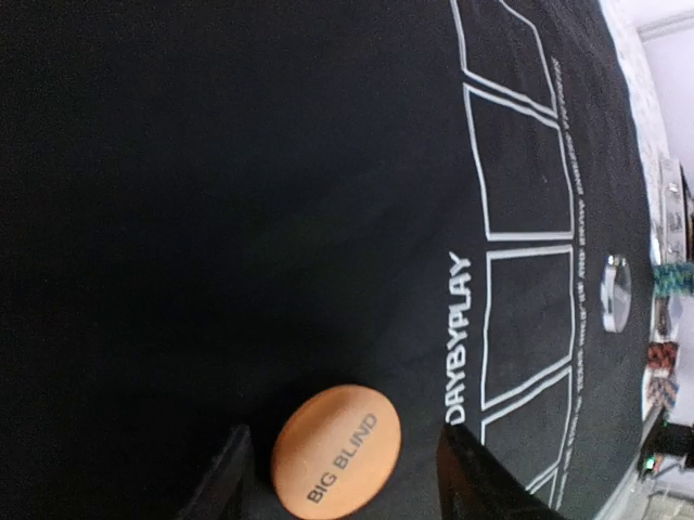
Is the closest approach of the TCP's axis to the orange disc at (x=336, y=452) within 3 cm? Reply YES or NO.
YES

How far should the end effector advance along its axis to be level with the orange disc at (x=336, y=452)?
0.6 cm

